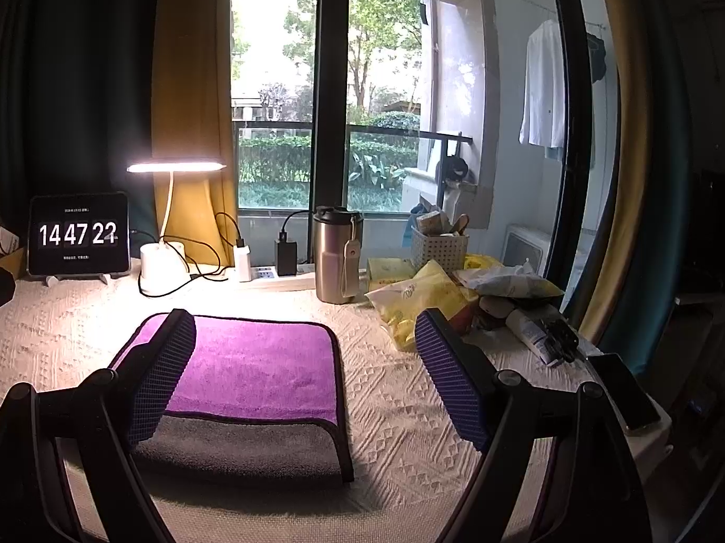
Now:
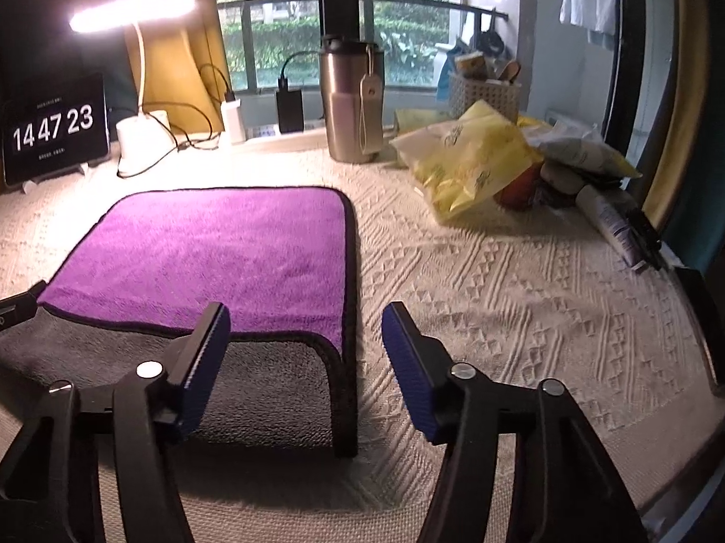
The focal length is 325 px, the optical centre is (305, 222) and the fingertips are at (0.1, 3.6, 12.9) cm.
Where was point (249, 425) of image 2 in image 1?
[291, 466]
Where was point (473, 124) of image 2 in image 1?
[424, 281]
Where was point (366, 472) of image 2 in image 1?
[359, 493]
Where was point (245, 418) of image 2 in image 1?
[288, 463]
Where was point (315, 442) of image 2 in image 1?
[331, 472]
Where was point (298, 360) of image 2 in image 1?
[313, 433]
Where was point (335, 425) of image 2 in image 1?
[341, 464]
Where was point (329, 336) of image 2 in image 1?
[330, 420]
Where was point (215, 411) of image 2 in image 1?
[267, 461]
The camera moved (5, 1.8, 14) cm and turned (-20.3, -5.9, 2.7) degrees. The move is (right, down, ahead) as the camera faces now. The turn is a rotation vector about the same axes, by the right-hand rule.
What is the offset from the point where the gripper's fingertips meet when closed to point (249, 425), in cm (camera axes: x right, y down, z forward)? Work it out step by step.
In image 1: (291, 466)
Lens distortion: too large to triangulate
Depth ≈ 13.7 cm
Right of the camera ≈ -2.8 cm
Down from the camera ≈ 10.1 cm
From the fingertips = (right, down, depth) - fingertips = (-2.8, 10.1, 13.7) - (0.1, 3.6, 12.9) = (-2.9, 6.5, 0.8) cm
Would closing now pinch that exact spot? no
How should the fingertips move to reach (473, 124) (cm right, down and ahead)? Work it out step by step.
In image 1: (424, 281)
Lens distortion: too large to triangulate
Depth ≈ 26.6 cm
Right of the camera ≈ 15.9 cm
Down from the camera ≈ -9.2 cm
From the fingertips = (right, down, depth) - fingertips = (15.9, -9.2, 26.6) - (0.1, 3.6, 12.9) = (15.8, -12.8, 13.7) cm
Would closing now pinch that exact spot? no
